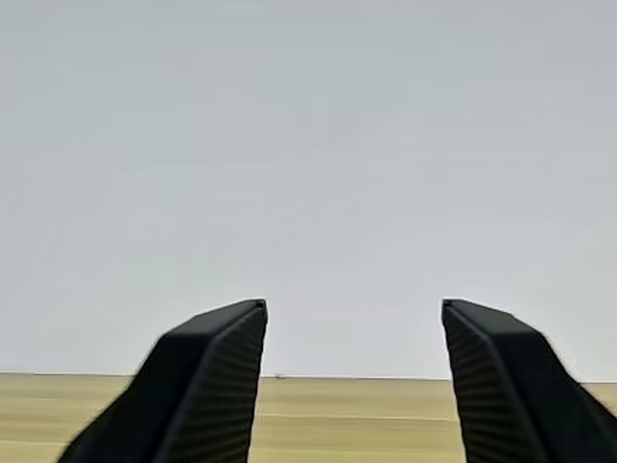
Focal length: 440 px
the surface at <504, 197> further from lens than the surface at <314, 457>
Yes or no?
Yes.

the surface at <460, 319> further from lens than the surface at <79, 443>
Yes or no?
Yes.

the surface at <189, 358> further from lens than the surface at <404, 186>
Yes or no?
No.

camera to the surface at <104, 422> distance pls
Reply in plain English.
The surface at <104, 422> lies at roughly 6.3 centimeters from the camera.

Distance of the surface at <189, 358> relative to the surface at <460, 319>? Reply in plain English.
In the real scene, the surface at <460, 319> and the surface at <189, 358> are separated by 5.0 centimeters, point to point.

